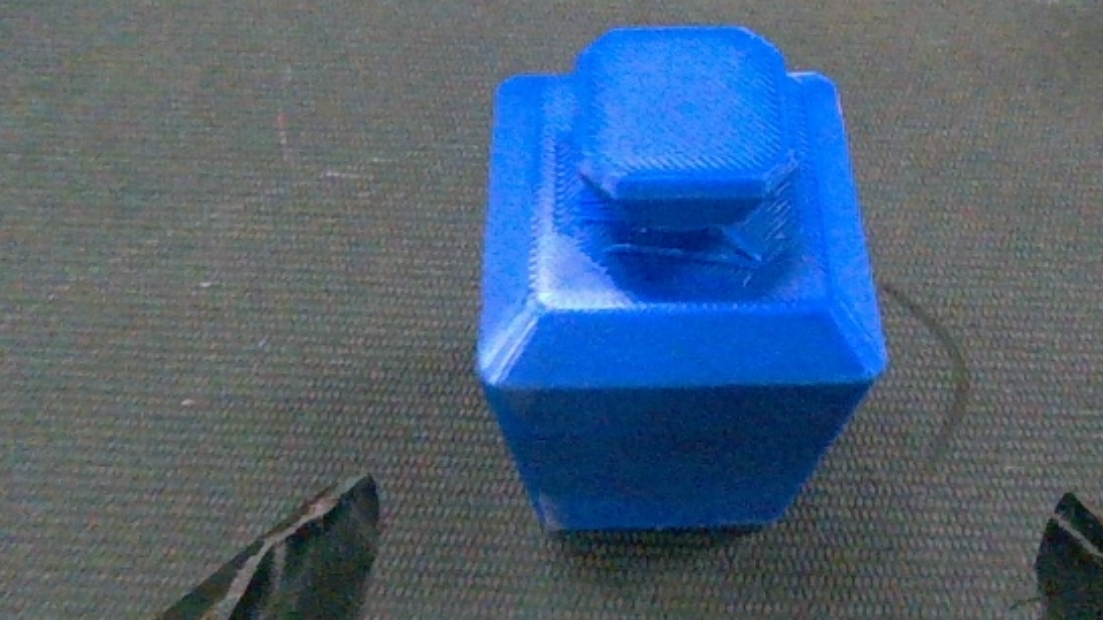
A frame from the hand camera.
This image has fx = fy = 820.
Operator: Looking at the picture, what's the actual width of the blue bin (m)?
Robot: 0.045 m
